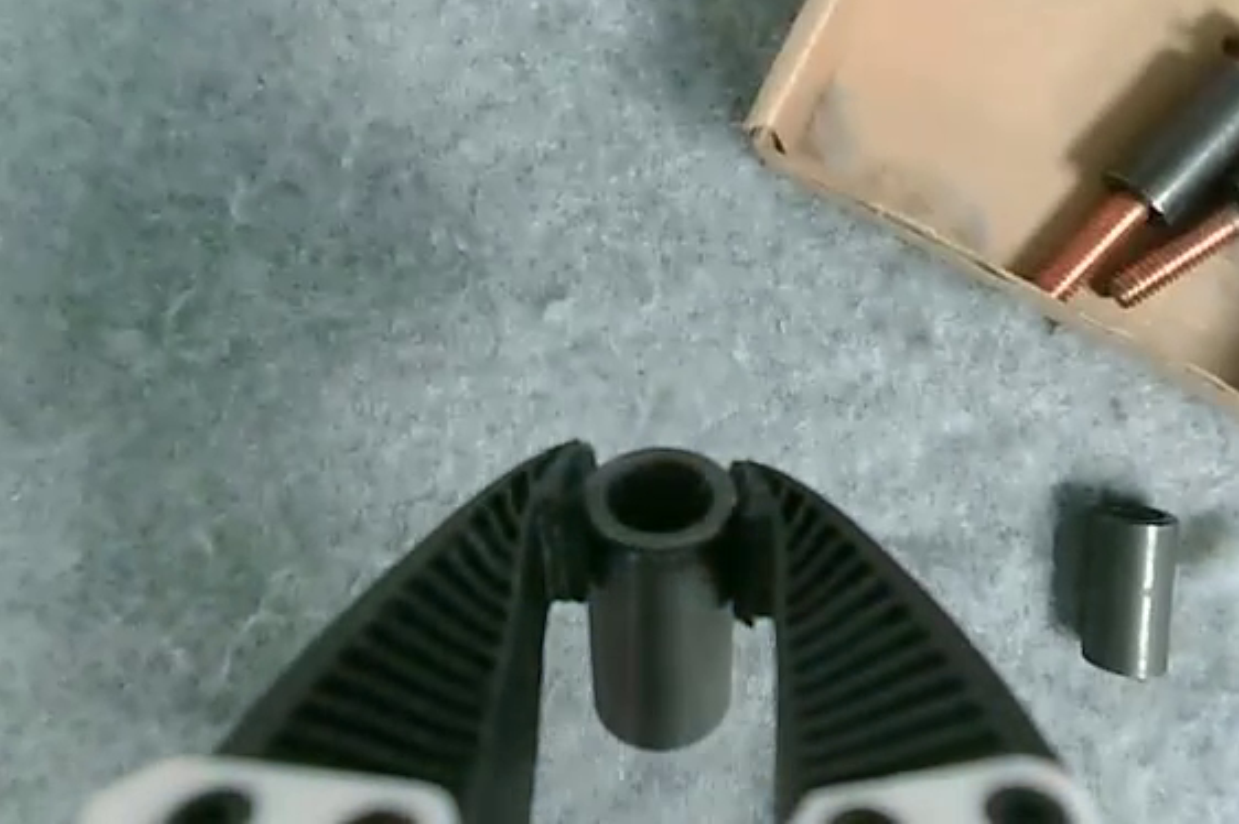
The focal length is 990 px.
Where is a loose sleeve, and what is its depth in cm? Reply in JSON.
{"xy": [1129, 587], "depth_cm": 21.4}
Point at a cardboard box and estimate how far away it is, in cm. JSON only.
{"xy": [847, 7], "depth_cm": 19.9}
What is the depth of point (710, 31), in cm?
23.3
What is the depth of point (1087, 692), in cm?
22.9
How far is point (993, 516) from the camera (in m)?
0.23
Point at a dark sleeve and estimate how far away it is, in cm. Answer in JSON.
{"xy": [658, 626], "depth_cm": 11.2}
